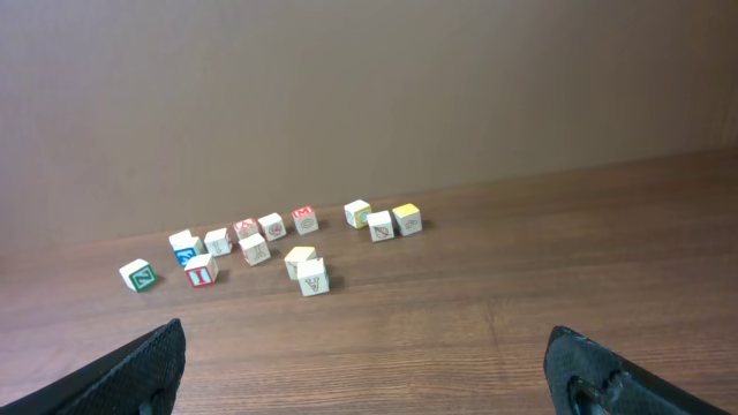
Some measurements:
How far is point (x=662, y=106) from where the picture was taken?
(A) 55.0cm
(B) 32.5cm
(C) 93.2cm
(A) 55.0cm
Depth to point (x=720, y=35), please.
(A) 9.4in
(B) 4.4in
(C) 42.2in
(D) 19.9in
(D) 19.9in
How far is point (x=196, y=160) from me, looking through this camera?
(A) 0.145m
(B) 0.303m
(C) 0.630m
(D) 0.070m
(C) 0.630m
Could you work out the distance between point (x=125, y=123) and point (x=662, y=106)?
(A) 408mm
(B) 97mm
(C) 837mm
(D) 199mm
(C) 837mm
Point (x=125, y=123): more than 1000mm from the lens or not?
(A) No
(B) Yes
(A) No
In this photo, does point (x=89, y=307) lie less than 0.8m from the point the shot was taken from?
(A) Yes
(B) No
(A) Yes
